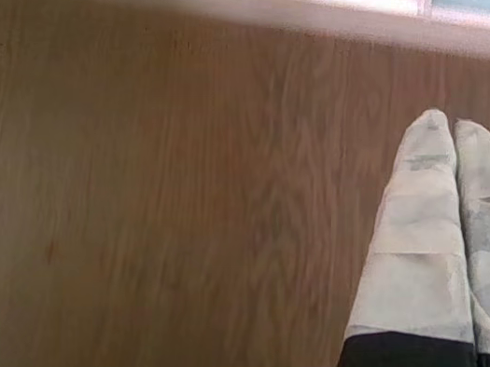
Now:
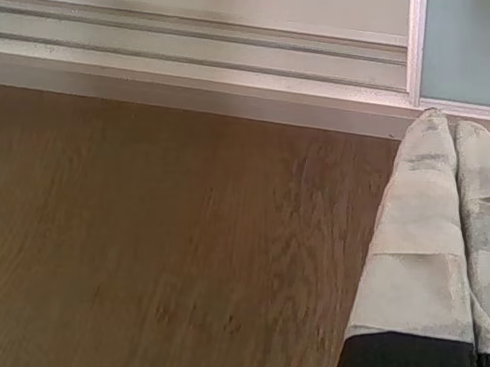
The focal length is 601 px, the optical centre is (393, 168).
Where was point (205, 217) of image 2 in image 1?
[166, 154]
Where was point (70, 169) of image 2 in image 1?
out of view
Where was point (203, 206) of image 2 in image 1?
[162, 139]
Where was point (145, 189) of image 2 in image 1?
[87, 118]
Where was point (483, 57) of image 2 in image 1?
out of view
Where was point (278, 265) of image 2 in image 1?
[259, 214]
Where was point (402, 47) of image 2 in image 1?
out of view
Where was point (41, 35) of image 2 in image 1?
out of view
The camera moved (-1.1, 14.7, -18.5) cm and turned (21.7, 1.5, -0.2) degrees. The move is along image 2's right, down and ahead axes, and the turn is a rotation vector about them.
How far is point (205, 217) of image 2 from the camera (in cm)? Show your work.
Same point in image 1: (166, 154)
Lens distortion: small
Corrected for the turn = (166, 154) rotated by (-21.7, -1.5, 0.2) degrees = (131, 391)
Disparity in y = 391 - 217 = 174 px
Pixels from centre = 391 - 168 = 223 px
Depth = (focal length * move down - pixels from centre * move ahead) / disparity = (601 * 14.7 - 223 * (-18.5)) / 174 = (8834.7 - (-4125.5)) / 174 = 12960.2 / 174 = 74.5 cm
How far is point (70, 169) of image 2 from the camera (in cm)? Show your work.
Same point in image 1: out of view, so can't triangulate
Depth ~ 76.6 cm
